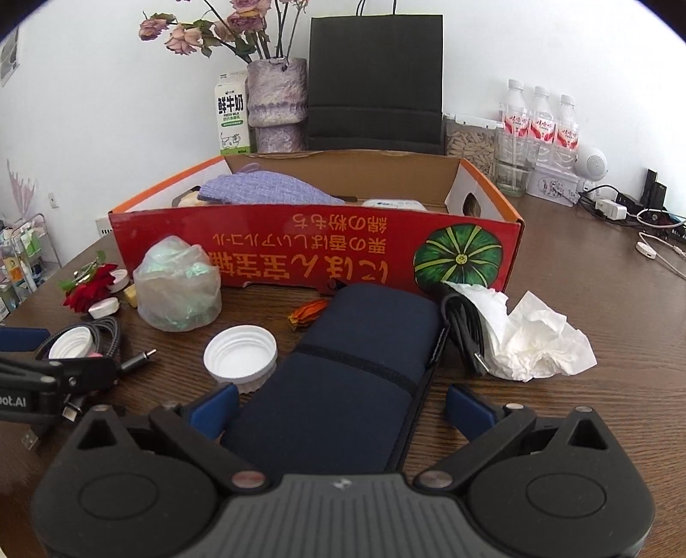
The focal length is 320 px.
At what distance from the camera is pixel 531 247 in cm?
31.3

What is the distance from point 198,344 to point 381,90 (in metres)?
0.536

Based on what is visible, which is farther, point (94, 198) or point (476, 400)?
point (94, 198)

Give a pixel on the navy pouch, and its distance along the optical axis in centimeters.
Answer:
(343, 369), 14.0 centimeters

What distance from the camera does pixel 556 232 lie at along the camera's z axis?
1.173 feet

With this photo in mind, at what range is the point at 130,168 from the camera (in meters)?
0.809

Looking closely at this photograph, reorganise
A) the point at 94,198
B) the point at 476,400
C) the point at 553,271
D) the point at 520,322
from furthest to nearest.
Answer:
the point at 94,198, the point at 553,271, the point at 520,322, the point at 476,400

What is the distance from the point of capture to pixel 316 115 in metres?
0.533

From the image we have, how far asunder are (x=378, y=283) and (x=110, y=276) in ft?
0.747

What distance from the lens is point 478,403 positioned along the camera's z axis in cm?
10.5

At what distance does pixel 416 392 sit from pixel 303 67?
656 mm

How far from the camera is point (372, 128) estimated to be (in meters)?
0.528

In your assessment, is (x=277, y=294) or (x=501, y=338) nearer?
(x=501, y=338)

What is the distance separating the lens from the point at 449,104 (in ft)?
1.793

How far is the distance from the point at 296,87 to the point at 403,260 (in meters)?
0.536

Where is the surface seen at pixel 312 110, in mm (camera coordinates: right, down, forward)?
(-61, -386, 528)

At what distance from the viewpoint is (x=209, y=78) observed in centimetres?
60.5

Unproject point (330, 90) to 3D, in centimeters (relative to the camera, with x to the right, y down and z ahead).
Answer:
(-2.5, -41.5, 49.9)

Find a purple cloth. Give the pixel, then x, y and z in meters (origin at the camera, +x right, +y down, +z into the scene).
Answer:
[262, 189], at (-0.075, -0.110, 0.270)
